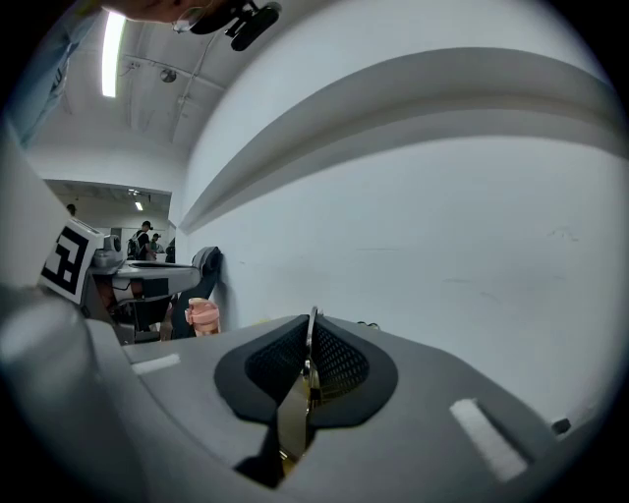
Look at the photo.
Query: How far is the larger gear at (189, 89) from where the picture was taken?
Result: I can't find the larger gear in this picture.
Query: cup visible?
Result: yes
